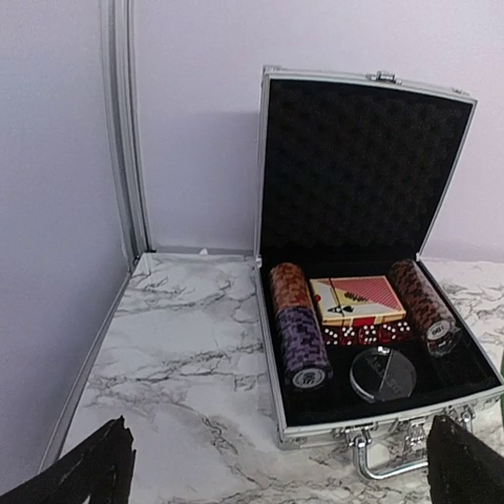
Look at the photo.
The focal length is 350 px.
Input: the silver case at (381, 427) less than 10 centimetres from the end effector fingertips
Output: Nope
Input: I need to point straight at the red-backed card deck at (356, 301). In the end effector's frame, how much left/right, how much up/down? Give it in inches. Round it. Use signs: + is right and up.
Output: [3, -4]
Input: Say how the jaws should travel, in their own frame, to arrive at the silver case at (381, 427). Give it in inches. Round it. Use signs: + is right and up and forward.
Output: [3, -5, 4]
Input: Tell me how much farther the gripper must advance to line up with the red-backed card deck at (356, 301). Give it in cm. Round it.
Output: 25
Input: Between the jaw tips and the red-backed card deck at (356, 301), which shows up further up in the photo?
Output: The red-backed card deck at (356, 301)
